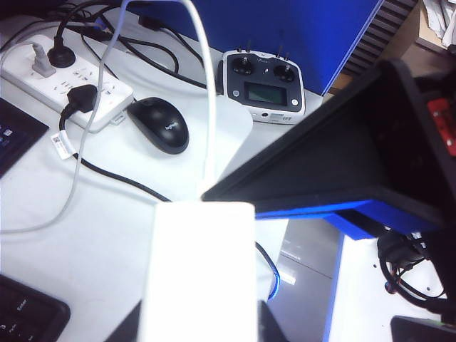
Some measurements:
How long is the mouse seen at (157, 124) in actual size? Report lengths in centimeters. Roughly is fine. Write numbers in words.
Answer:
Ten centimetres.
Does the mouse seen at (157, 124) measure less than 4.2 centimetres from side to side?
Answer:
No.
Of the power strip seen at (68, 82) and the table seen at (43, 188), which sits deeper in the scene?
Answer:
The power strip.
